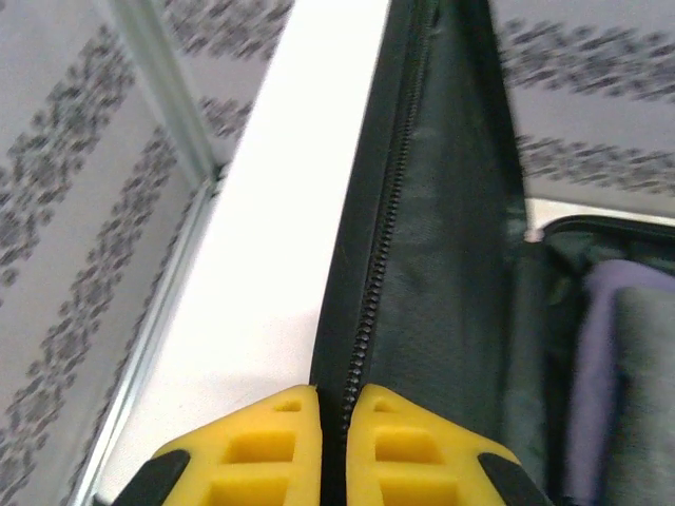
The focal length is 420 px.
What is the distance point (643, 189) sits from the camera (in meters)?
0.512

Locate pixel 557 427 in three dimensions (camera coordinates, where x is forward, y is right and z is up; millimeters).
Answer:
(369, 204, -154)

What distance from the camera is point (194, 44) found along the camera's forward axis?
0.452m

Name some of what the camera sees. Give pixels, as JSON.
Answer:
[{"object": "luggage", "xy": [448, 232]}]

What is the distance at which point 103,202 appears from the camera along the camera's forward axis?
1.422 feet

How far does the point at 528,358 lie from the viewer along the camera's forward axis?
0.356 metres

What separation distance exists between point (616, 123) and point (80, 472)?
2.294 ft

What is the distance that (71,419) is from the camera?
43.1 cm

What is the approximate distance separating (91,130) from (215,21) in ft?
0.546

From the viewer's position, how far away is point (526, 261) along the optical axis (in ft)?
1.329

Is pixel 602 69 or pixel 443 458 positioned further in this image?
pixel 602 69

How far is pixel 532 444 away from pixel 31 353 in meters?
0.436

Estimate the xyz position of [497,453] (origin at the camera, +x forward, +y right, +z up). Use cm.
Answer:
(6.3, 2.6, -3.0)

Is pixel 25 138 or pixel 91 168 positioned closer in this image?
pixel 25 138

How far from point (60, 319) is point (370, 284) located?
1.340ft

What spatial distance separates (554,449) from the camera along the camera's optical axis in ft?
1.191

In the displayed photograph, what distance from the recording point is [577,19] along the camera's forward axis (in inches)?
14.03

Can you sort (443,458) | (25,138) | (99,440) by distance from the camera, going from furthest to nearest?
1. (99,440)
2. (25,138)
3. (443,458)
